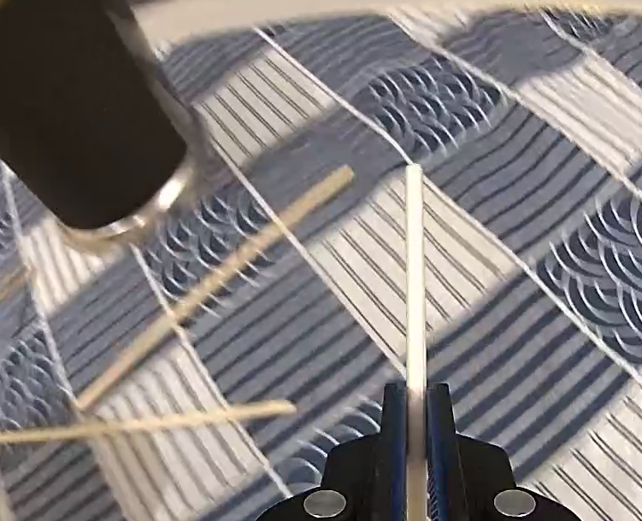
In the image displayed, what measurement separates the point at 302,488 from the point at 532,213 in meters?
0.165

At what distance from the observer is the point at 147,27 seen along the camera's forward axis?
1.449ft

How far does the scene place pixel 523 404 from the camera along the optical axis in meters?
0.198

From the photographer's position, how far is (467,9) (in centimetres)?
32.1

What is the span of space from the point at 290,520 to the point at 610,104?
27.8 centimetres

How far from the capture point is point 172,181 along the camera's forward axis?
0.960ft

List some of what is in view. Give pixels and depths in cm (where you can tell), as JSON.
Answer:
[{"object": "holder cup", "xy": [50, 86], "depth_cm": 20.6}, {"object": "pale chopstick", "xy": [415, 283]}]

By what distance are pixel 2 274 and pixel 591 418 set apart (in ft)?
1.168

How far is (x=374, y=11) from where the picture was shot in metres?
0.341

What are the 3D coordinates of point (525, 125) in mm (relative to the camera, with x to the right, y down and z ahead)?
(108, -74, 262)

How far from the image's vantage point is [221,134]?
0.316 m

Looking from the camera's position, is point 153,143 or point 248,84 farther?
point 248,84

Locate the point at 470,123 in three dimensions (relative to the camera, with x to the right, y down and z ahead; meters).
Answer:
(0.080, -0.076, 0.272)

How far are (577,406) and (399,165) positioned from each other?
0.491 ft

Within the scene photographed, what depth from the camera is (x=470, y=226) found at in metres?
0.243

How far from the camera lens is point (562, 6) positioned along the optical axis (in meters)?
0.301

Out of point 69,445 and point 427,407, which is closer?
point 427,407

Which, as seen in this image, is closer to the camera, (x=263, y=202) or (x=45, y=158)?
(x=45, y=158)
